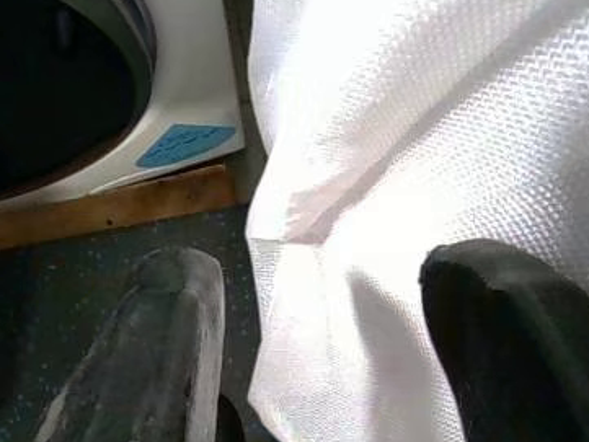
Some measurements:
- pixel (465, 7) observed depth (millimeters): 85
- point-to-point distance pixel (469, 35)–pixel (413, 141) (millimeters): 34
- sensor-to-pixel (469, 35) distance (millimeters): 91
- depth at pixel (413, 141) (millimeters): 123
